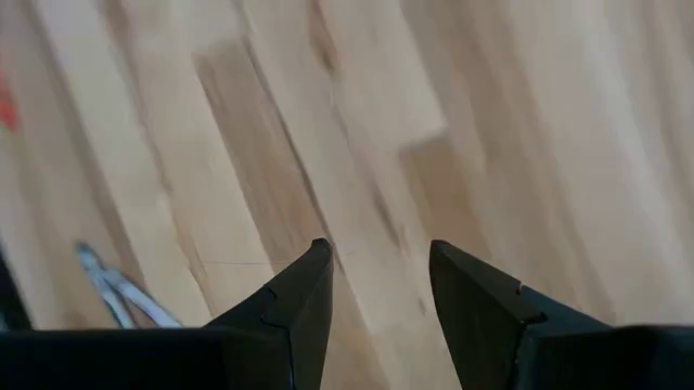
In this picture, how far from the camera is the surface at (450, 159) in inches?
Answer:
Its depth is about 8.2 inches.
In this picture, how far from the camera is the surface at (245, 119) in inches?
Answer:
Its depth is about 8.7 inches.
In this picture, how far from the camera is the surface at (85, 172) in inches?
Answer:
Its depth is about 9.3 inches.
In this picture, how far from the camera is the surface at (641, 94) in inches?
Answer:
Its depth is about 7.6 inches.
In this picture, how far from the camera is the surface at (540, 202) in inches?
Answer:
Its depth is about 8.0 inches.
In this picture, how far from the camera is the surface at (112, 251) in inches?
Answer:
Its depth is about 9.4 inches.
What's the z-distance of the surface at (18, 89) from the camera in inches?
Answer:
Roughly 9.4 inches from the viewpoint.
